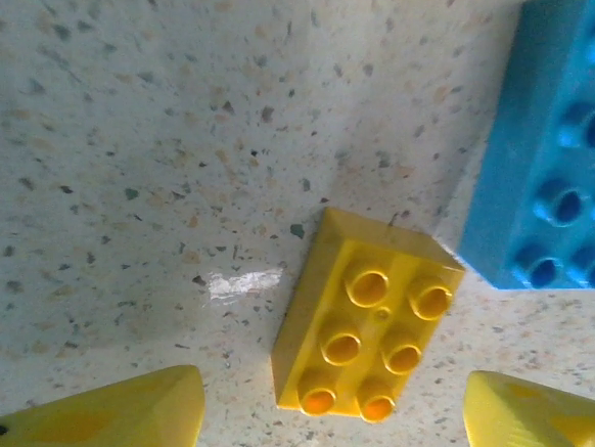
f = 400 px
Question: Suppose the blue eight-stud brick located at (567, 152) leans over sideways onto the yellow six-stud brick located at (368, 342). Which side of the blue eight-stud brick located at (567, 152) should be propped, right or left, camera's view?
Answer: left

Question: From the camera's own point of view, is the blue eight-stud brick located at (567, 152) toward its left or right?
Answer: right

